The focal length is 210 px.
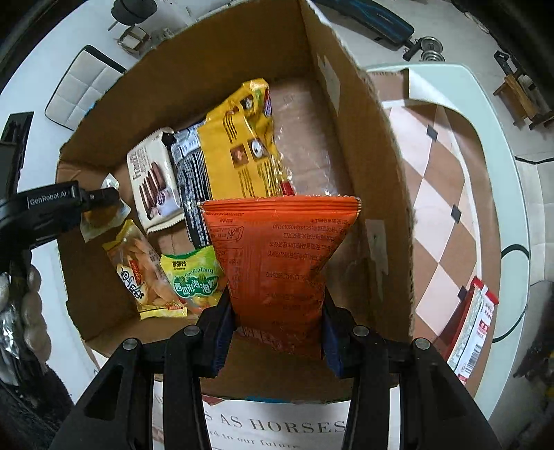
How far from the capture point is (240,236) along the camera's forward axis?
9.2 cm

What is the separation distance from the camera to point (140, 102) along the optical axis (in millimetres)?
152

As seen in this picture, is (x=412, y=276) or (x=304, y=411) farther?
(x=304, y=411)

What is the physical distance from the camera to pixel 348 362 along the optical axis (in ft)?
0.208

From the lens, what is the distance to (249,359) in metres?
0.128

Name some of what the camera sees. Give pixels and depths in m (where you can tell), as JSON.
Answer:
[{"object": "brown checkered mat", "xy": [439, 193], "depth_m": 0.155}, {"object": "green candy pack", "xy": [193, 276], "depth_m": 0.168}, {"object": "orange snack bag", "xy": [280, 266], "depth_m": 0.088}, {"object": "red-and-white packet", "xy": [472, 322]}, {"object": "yellow snack pack", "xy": [140, 273], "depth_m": 0.192}]

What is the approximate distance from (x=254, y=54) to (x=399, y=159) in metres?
0.158

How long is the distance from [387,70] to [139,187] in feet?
0.990

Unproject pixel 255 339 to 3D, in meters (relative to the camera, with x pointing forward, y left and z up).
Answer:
(0.102, 0.010, -0.054)

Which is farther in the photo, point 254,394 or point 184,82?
point 184,82

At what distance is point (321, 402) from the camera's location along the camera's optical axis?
82 millimetres

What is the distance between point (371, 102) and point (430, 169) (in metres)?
0.136

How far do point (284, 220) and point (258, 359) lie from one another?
0.099 meters

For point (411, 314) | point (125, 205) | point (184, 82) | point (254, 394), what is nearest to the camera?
point (411, 314)

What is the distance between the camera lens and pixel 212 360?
0.214 feet

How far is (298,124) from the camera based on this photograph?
180 mm

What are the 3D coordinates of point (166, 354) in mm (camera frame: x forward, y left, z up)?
(61, 39, -43)

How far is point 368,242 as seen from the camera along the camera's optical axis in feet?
0.475
